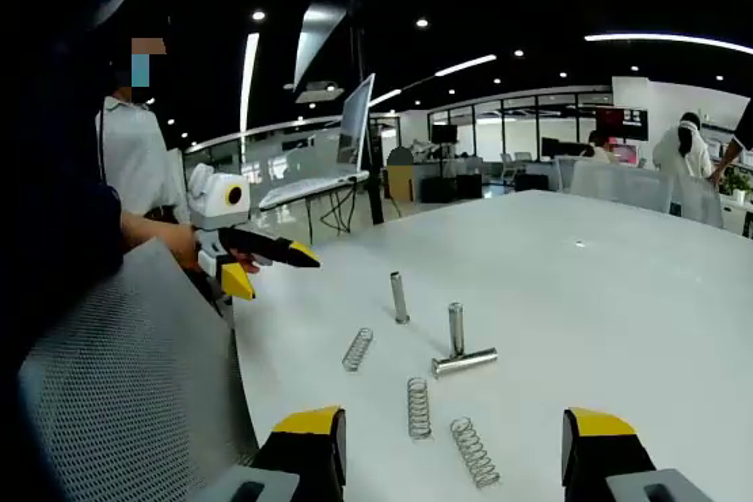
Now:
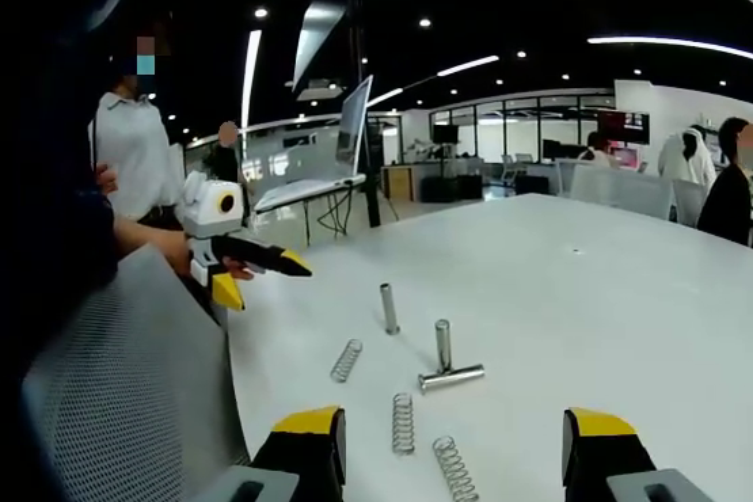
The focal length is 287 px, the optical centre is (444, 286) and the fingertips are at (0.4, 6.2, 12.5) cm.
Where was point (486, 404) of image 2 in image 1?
[499, 387]
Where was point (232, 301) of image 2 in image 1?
[242, 290]
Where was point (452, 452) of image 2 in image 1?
[470, 433]
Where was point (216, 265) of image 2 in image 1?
[225, 255]
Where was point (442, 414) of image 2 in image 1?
[458, 397]
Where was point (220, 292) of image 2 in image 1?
[230, 281]
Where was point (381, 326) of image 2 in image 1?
[391, 315]
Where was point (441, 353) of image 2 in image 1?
[454, 337]
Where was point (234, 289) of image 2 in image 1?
[244, 278]
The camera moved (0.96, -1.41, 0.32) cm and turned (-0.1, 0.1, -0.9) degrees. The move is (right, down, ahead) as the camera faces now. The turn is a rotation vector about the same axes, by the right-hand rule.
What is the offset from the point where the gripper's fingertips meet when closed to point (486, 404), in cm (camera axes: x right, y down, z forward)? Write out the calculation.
Match in image 1: (499, 387)
Lens distortion: too large to triangulate
Depth by eye ≈ 22.1 cm
Right of the camera ≈ 3.5 cm
Down from the camera ≈ 9.7 cm
From the fingertips = (right, down, depth) - fingertips = (3.5, 9.7, 22.1) - (0.4, 6.2, 12.5) = (3.1, 3.5, 9.6) cm
Would the fingertips close on that exact spot? no
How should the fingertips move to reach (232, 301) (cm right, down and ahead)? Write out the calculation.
Match in image 1: (242, 290)
Lens distortion: too large to triangulate
Depth by eye ≈ 21.0 cm
Right of the camera ≈ -19.3 cm
Down from the camera ≈ 1.4 cm
From the fingertips = (right, down, depth) - fingertips = (-19.3, 1.4, 21.0) - (0.4, 6.2, 12.5) = (-19.7, -4.8, 8.5) cm
Would the fingertips close on that exact spot? no
